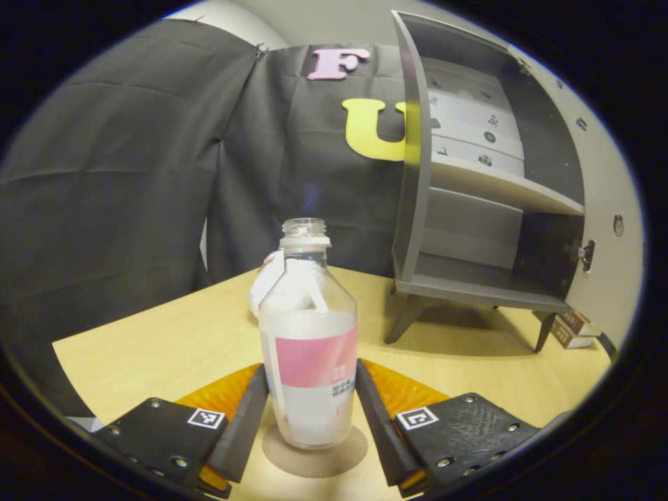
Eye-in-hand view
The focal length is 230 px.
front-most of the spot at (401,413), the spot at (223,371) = the spot at (401,413)
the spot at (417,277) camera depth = 13.7 inches
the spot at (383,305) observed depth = 20.5 inches
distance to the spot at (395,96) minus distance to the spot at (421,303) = 13.5 inches
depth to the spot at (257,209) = 35.1 inches
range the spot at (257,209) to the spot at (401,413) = 37.0 inches
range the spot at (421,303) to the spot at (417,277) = 1.9 inches
